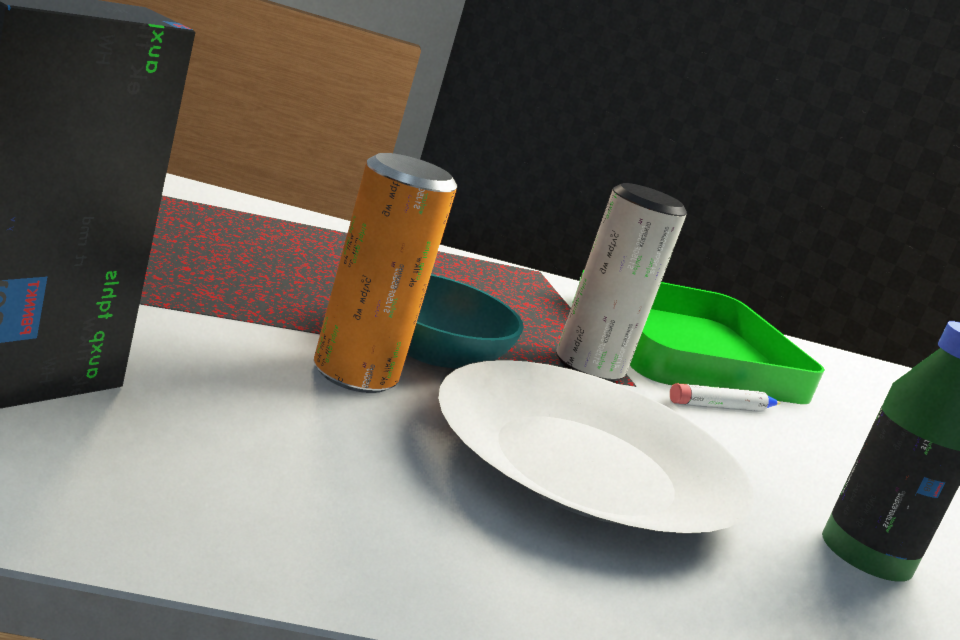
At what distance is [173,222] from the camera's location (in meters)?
0.816

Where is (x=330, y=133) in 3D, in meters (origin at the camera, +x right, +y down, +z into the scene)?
(-0.298, -0.372, 2.176)

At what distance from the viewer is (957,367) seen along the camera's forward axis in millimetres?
593

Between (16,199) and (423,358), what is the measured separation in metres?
0.287

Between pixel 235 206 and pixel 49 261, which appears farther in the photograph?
pixel 235 206

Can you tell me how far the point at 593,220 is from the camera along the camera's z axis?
3481 millimetres

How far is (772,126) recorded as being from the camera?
301.7cm

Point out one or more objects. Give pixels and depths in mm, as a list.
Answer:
- marker [720,397]: 789 mm
- can [383,272]: 613 mm

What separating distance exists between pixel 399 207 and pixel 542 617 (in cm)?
23.7

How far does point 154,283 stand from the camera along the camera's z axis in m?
0.700

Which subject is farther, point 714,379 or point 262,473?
point 714,379

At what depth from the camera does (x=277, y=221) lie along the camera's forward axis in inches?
35.11

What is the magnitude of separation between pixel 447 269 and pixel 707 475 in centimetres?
33.4

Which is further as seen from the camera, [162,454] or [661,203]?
[661,203]

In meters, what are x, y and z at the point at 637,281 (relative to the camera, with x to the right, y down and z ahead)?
(0.107, -0.026, 0.743)

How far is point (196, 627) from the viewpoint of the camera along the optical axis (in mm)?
426

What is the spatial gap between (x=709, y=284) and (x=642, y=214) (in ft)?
8.246

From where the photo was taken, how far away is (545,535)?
553 mm
